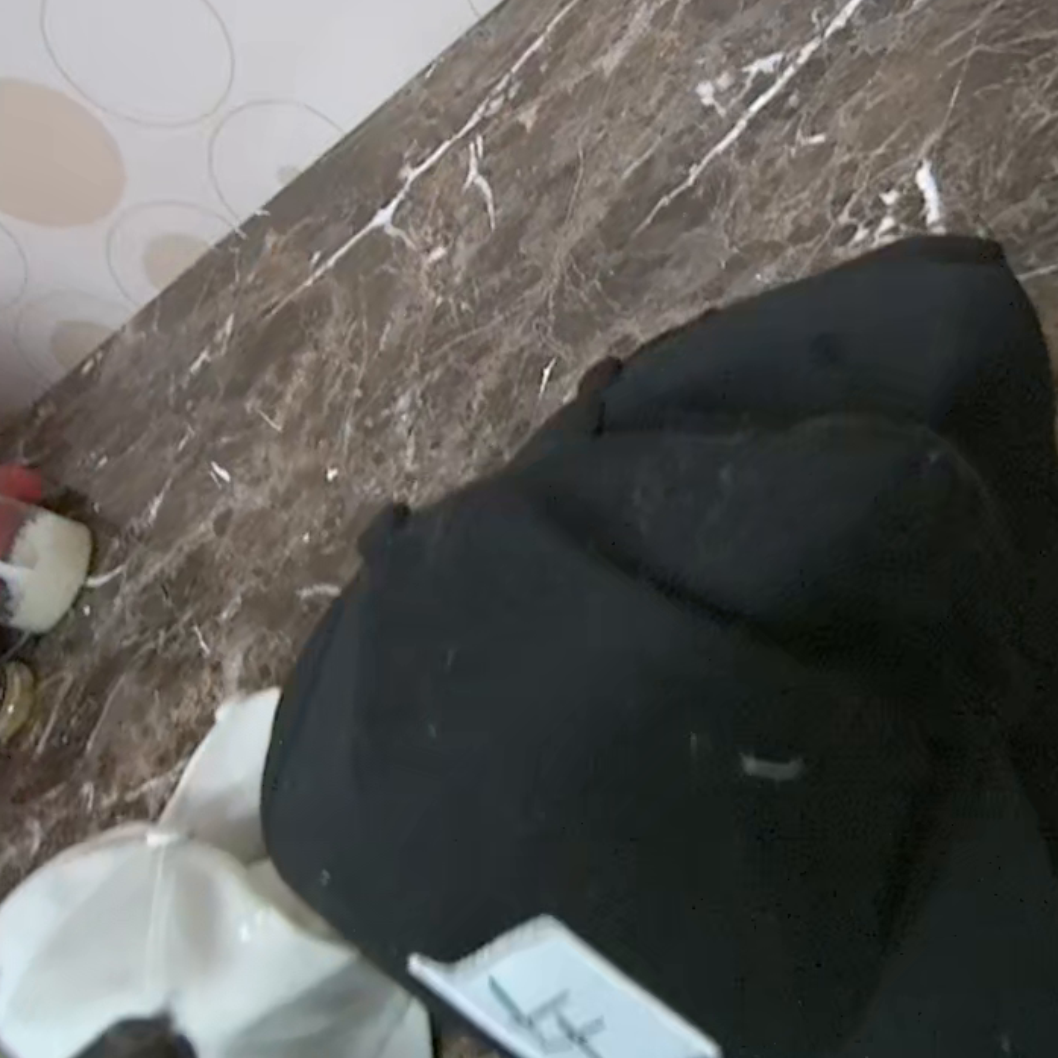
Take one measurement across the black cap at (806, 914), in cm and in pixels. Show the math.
Actual size: about 12.8 cm
Edge pixels: (418, 987), (1052, 869)
Apparent size = sqrt((1052 - 418)^2 + (987 - 869)^2) = 645 px
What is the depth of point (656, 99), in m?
0.463
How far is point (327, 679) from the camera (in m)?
0.214
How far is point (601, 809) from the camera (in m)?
0.176
